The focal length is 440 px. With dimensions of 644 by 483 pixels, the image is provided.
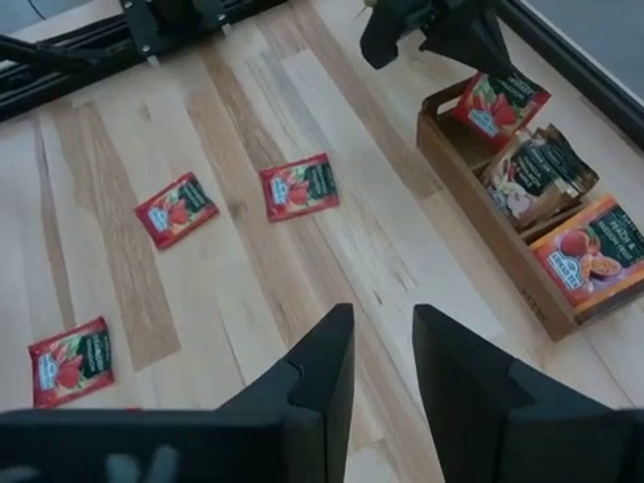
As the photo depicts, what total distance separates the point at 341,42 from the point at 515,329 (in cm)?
40.8

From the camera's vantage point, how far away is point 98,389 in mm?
397

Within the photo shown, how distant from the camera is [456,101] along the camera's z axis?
17.25 inches

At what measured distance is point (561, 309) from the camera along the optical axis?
0.321 metres

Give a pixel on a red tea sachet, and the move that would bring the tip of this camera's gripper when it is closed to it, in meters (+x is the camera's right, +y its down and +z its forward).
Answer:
(499, 99), offset (0.142, -0.145, 0.270)

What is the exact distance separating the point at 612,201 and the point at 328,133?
0.951 feet

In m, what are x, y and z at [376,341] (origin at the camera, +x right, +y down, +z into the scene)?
(0.048, 0.087, 0.378)

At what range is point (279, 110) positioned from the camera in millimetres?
520

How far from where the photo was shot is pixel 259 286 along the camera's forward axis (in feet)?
1.377

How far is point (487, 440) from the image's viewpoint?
0.064m

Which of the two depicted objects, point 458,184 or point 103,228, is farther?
point 103,228

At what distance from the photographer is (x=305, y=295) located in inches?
16.07

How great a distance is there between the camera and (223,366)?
1.275 ft

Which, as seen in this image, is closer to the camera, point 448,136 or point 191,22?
point 448,136

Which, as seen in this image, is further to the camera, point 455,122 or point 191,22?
point 191,22

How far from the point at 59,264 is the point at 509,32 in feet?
1.902

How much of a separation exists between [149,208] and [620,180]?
0.483 meters

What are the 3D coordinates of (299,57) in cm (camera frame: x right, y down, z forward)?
(-2.7, -23.5, 55.8)
